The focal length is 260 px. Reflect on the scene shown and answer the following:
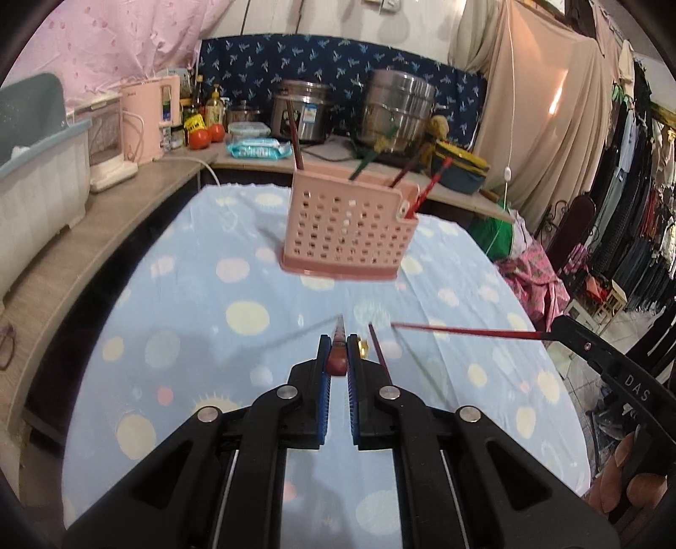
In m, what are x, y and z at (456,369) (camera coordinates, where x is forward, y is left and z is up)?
(0.294, -0.152, -0.123)

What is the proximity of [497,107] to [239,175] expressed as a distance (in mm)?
1211

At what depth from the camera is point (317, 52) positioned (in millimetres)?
871

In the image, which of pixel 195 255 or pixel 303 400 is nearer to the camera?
pixel 303 400

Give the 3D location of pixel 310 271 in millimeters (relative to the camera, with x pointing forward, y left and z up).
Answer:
(376, 41, 4)

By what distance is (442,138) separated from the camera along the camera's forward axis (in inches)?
37.39

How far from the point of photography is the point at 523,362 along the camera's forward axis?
1.040 feet

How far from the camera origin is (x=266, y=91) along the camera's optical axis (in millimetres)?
1001

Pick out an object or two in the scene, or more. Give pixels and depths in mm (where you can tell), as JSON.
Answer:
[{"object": "rice cooker", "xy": [302, 111], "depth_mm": 832}, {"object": "red chopstick", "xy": [338, 359]}, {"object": "wooden counter", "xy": [102, 219]}, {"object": "pink perforated utensil holder", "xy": [344, 229], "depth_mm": 344}, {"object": "grey-white bin", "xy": [34, 185]}]

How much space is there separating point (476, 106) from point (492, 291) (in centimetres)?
109.2

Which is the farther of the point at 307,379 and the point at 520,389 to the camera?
the point at 520,389

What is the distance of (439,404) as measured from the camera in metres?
0.252

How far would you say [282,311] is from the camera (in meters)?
0.314

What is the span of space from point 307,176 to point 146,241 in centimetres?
33.1

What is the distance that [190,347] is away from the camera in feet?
0.795

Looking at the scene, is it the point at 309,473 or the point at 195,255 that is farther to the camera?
the point at 195,255

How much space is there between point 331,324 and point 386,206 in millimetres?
166

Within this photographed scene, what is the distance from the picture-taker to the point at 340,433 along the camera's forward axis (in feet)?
0.698
